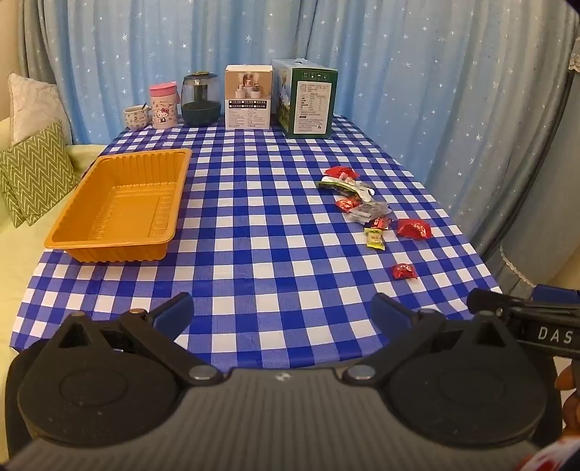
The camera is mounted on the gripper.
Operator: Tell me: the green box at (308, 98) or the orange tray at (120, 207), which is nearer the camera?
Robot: the orange tray
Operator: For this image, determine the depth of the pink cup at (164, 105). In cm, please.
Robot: approximately 70.8 centimeters
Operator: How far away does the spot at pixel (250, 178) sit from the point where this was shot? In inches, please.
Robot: approximately 21.6 inches
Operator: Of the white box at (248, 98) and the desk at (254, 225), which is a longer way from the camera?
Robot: the white box
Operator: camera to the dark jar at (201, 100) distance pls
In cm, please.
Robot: approximately 73.7 centimeters
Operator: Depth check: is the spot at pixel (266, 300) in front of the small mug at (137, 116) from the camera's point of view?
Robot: yes
